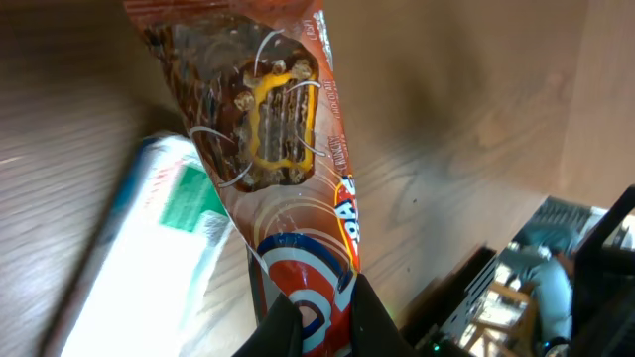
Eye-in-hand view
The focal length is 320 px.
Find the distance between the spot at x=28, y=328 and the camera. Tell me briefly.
Roughly 14.4 cm from the viewpoint.
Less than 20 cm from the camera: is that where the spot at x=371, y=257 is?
No.
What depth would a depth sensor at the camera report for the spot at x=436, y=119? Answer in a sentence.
It's 33.5 cm away.
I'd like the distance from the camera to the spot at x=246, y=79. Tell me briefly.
Around 7.8 cm.
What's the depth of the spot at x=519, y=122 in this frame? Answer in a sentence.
I'd say 49.5 cm.
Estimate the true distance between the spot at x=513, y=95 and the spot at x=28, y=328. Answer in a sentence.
I get 54.2 cm.
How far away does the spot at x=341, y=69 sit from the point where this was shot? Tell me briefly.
About 23.4 cm.
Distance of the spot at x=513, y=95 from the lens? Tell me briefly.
Looks like 45.3 cm.
